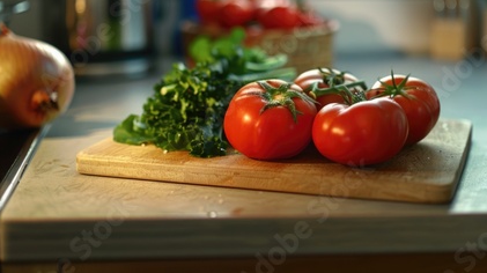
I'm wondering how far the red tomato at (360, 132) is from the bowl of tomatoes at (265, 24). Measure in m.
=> Approx. 0.62 metres.
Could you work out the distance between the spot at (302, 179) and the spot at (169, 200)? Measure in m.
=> Approx. 0.14 metres.
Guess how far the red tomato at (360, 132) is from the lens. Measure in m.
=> Approx. 1.42 metres.
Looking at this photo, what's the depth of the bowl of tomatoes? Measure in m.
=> Approx. 2.02 metres.
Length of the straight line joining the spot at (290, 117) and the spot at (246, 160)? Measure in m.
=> Approx. 0.07 metres.
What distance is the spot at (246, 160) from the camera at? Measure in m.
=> Approx. 1.46 metres.
